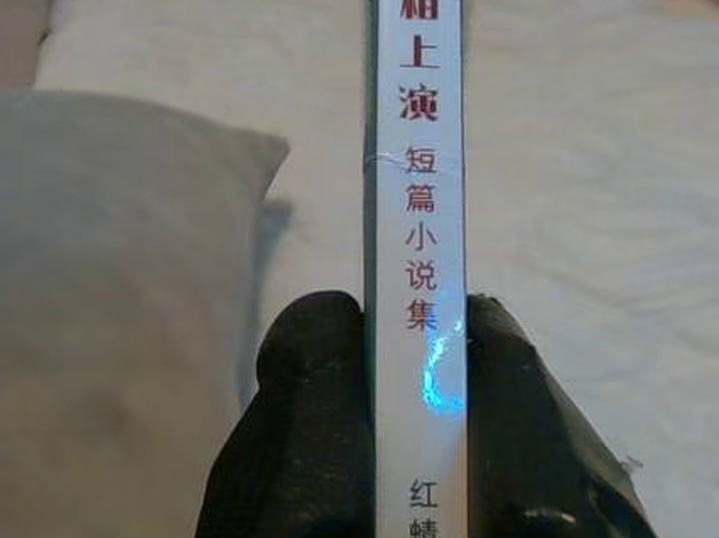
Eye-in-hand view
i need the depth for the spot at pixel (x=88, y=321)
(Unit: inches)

about 9.7 in

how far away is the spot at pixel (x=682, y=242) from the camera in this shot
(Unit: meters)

about 0.453 m

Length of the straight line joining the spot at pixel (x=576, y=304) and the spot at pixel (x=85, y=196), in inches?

about 11.0 in

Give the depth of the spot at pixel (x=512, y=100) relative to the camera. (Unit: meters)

about 0.611 m

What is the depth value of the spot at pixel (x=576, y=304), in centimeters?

about 41.3 cm

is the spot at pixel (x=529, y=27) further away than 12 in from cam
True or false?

true

